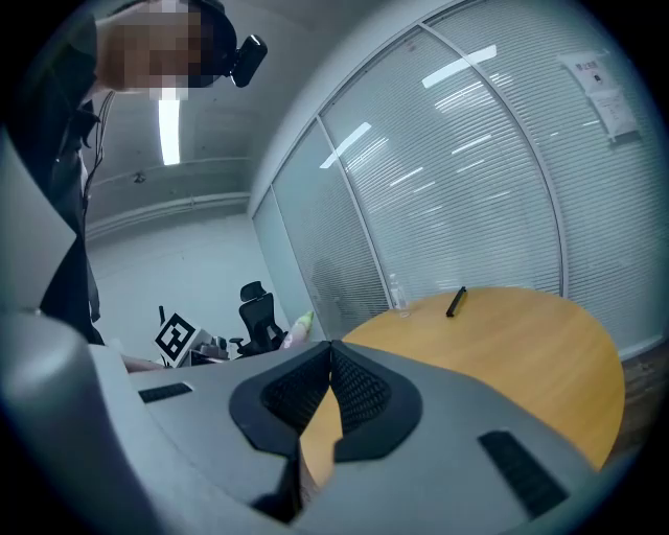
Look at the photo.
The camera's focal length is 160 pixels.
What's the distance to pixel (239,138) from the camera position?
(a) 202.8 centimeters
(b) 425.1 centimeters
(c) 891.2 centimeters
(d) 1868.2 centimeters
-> a
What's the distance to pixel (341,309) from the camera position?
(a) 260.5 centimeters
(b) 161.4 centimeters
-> b
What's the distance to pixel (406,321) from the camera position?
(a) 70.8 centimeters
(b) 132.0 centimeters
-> a
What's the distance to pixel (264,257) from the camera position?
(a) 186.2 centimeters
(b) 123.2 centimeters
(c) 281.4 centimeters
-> c
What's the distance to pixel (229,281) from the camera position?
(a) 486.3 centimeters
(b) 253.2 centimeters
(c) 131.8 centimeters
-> b
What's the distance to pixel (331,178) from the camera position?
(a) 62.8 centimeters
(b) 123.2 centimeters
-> b
